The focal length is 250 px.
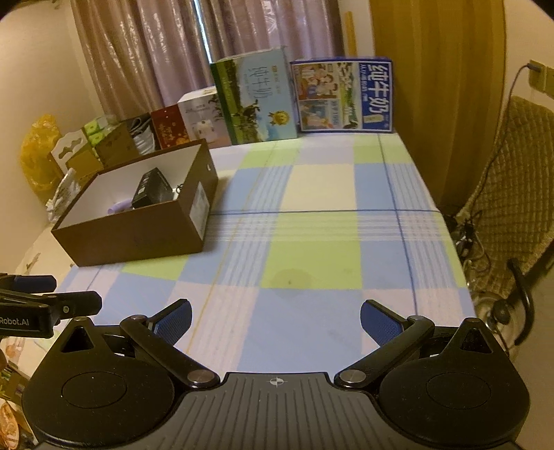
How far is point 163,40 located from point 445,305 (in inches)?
74.88

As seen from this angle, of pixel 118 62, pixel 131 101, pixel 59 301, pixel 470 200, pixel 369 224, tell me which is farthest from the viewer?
pixel 131 101

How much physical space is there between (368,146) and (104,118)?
1.529m

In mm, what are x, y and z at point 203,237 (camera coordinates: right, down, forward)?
(-132, -4, 459)

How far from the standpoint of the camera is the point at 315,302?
339 mm

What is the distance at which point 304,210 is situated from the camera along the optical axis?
0.479 m

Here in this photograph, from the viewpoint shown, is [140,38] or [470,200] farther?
[140,38]

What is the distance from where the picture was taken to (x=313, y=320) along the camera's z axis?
318 mm

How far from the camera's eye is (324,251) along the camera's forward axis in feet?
1.316

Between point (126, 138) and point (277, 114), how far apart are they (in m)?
1.150

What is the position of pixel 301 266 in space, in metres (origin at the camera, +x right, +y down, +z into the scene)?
(0.039, 0.039, 0.389)

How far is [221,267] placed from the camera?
16.26 inches

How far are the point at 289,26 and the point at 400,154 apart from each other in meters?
1.170

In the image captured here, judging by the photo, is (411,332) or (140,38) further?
(140,38)

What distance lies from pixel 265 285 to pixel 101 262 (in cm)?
36.8

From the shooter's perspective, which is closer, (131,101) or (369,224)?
(369,224)

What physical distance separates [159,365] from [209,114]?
0.755m

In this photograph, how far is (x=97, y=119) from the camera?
1.173 metres

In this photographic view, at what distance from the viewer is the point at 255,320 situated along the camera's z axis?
333mm

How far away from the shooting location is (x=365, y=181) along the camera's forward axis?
20.27 inches

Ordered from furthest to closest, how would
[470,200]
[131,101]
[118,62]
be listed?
1. [131,101]
2. [118,62]
3. [470,200]

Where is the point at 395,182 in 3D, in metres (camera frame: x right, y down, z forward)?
(0.252, -0.122, 0.496)

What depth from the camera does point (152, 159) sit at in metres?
0.557
